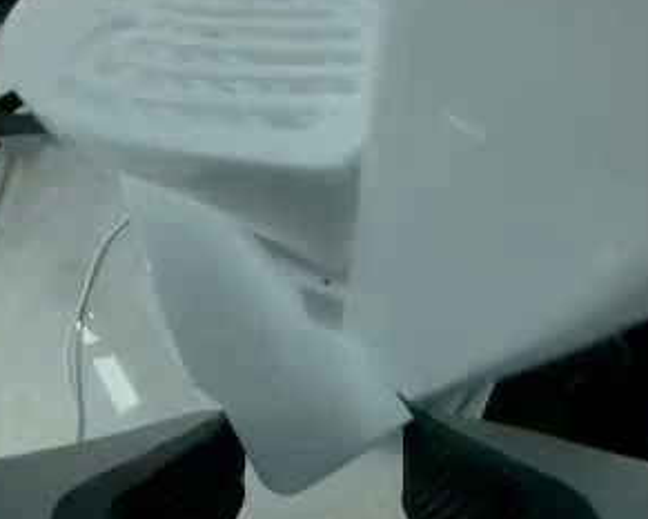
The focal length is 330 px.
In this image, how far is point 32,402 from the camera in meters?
0.42

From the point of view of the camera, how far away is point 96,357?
0.46m

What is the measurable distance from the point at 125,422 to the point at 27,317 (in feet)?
0.96

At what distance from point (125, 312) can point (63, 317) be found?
12.8 centimetres

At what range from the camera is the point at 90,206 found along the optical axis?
606mm

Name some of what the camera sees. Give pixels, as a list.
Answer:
- white cabinet door (261, 346)

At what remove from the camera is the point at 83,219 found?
58.9 centimetres

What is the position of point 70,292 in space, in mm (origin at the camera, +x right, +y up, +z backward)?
(-450, -62, -512)

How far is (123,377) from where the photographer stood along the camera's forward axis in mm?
444

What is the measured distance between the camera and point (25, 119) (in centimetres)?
58.4

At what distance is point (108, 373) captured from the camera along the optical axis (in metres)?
0.45

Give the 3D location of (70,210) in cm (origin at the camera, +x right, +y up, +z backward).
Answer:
(-53.3, 10.0, -60.3)

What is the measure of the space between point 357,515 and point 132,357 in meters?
0.38

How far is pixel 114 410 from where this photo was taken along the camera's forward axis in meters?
0.42

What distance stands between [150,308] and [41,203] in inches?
16.75
